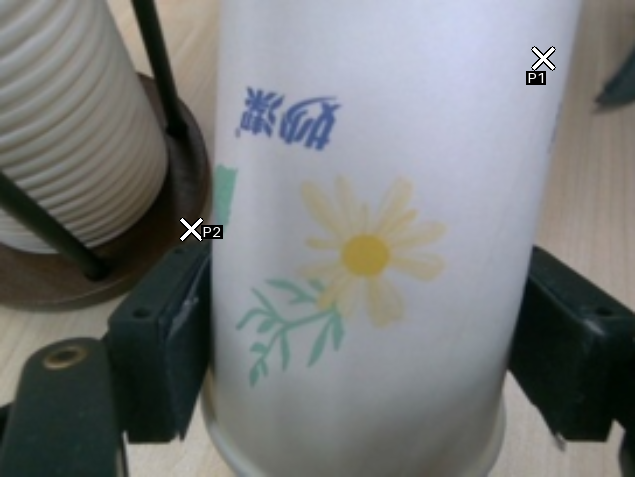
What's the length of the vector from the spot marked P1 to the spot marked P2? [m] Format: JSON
{"result_m": 0.139}
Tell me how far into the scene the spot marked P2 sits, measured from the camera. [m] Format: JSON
{"result_m": 0.167}
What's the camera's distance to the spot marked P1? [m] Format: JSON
{"result_m": 0.051}
